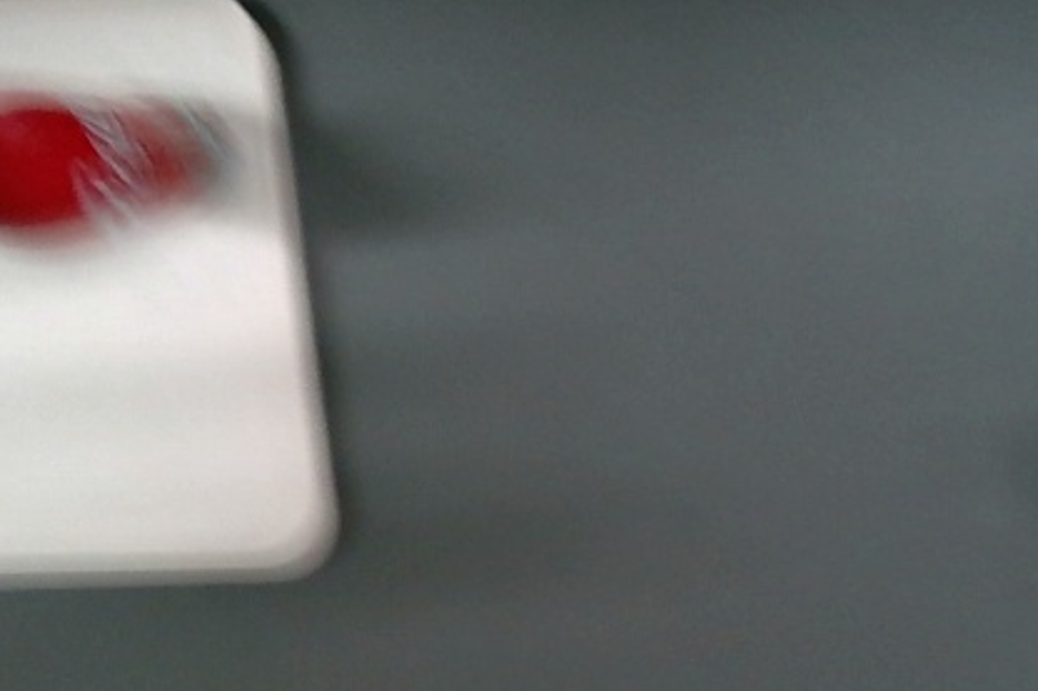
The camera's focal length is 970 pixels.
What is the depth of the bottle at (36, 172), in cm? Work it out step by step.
Actual size: about 4.3 cm
Edge pixels: (36, 96), (36, 228)
Size in the image = 228 - 96 = 132 px
Depth = focal length * actual size / size in the image = 970 * 4.3 / 132 = 31.6 cm
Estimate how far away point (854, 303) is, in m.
0.44
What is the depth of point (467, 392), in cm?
44.5
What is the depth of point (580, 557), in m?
0.47
